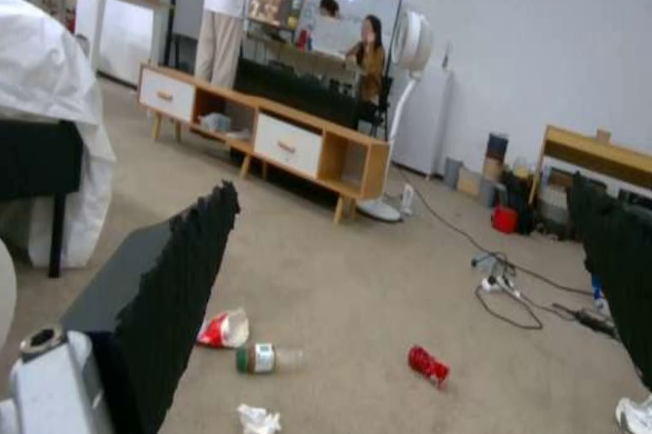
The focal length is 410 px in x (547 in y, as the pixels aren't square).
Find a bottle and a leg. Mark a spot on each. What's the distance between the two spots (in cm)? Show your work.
Bottle: at (260, 359), depth: about 102.8 cm
Leg: at (59, 212), depth: about 112.1 cm
Difference in the image plane: about 64.3 cm
Depth difference = 112.1 - 102.8 = 9.3 cm
Straight-line distance = sqrt(difference in the image plane^2 + depth difference^2) = sqrt(64.3^2 + 9.3^2) = 65.0 cm
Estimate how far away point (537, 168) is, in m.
3.934
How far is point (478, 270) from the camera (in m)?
2.354
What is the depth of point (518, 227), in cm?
361.7
